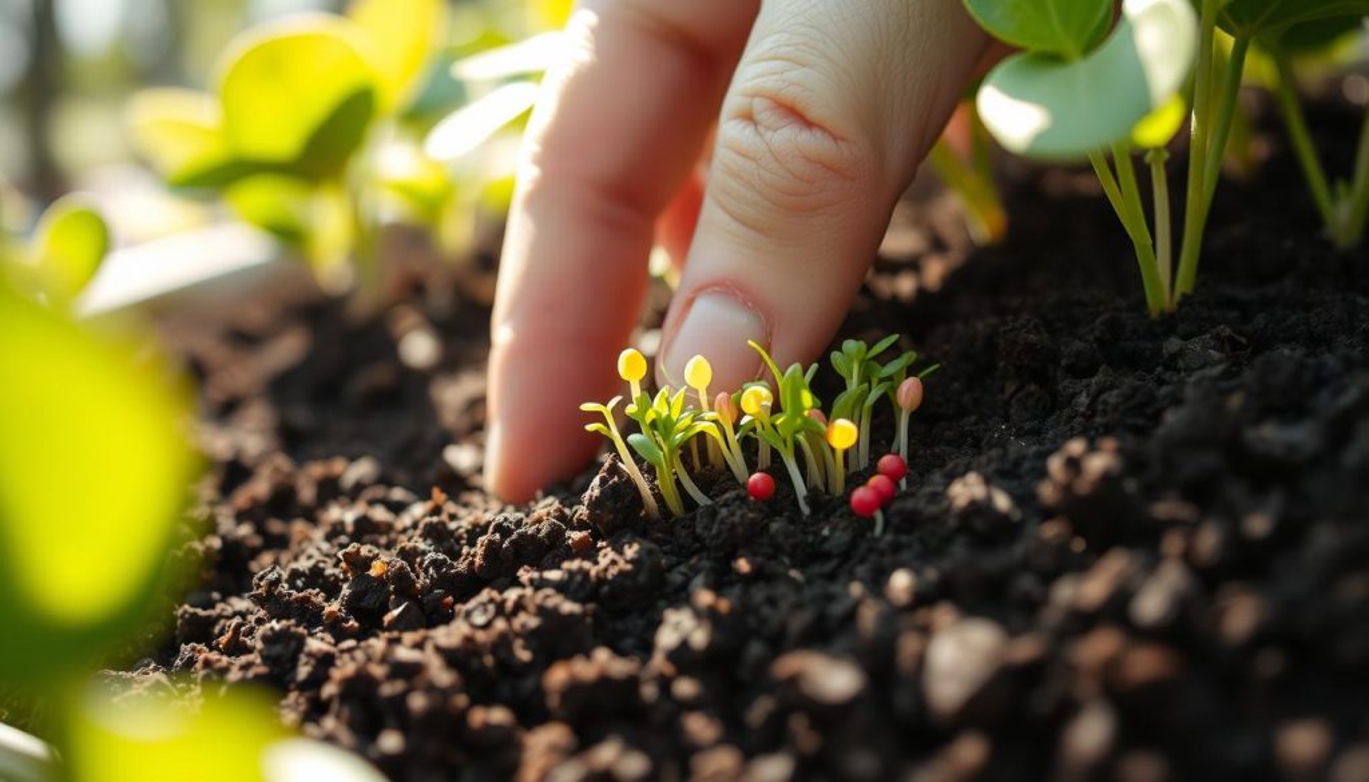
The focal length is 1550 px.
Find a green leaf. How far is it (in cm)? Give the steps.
Pixel: (298, 94)
Edges: (237, 157), (357, 31)
Apparent span = sqrt((357 - 237)**2 + (157 - 31)**2) = 174 px
True span ~ 3.0 cm
Distance = focal length * true span / apparent span = 1550 * 3.0 / 174 = 26.7 cm
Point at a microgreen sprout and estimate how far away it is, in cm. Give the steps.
Pixel: (670, 444)
Edges: (663, 388), (679, 513)
Apparent span = sqrt((679 - 663)**2 + (513 - 388)**2) = 126 px
True span ~ 1.4 cm
Distance = focal length * true span / apparent span = 1550 * 1.4 / 126 = 17.2 cm
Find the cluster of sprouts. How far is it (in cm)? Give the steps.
Pixel: (764, 428)
Edges: (588, 431), (920, 403)
Apparent span = sqrt((920 - 588)**2 + (431 - 403)**2) = 333 px
True span ~ 3.7 cm
Distance = focal length * true span / apparent span = 1550 * 3.7 / 333 = 17.2 cm
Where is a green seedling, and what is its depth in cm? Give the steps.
Pixel: (790, 420)
Edges: (764, 348), (804, 513)
Apparent span = sqrt((804 - 764)**2 + (513 - 348)**2) = 170 px
True span ~ 1.8 cm
Distance = focal length * true span / apparent span = 1550 * 1.8 / 170 = 16.4 cm
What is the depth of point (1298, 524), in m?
0.136
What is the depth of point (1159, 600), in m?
0.131
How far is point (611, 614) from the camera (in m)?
0.161
